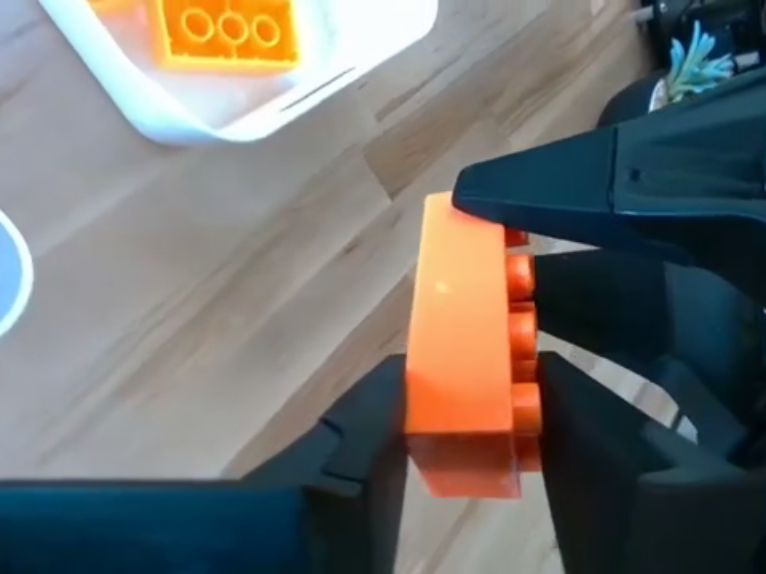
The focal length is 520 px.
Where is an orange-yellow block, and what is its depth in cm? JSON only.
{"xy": [216, 34], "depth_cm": 22.8}
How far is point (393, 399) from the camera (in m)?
0.084
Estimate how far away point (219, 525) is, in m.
0.035
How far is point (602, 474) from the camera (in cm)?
7.3
